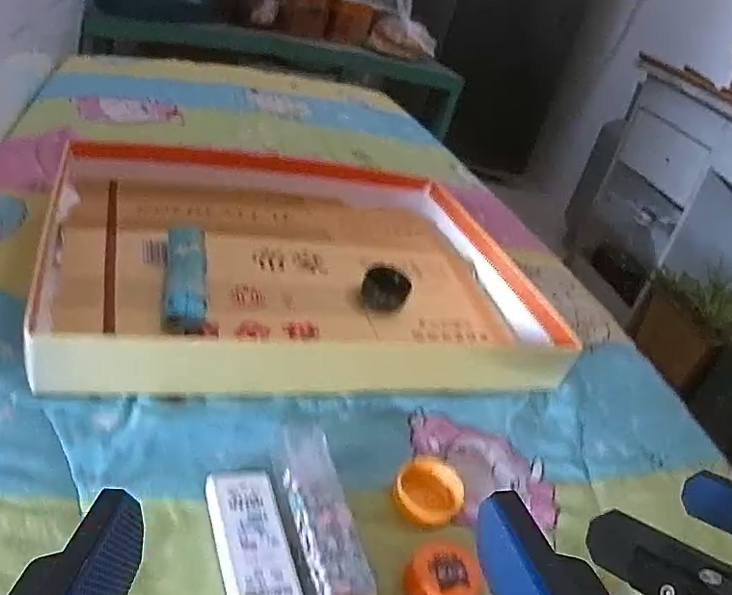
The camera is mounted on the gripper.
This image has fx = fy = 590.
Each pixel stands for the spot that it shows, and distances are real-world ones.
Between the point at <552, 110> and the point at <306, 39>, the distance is 171 centimetres.
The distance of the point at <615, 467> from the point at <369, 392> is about 15 centimetres.
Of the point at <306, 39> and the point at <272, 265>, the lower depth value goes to the point at <272, 265>.
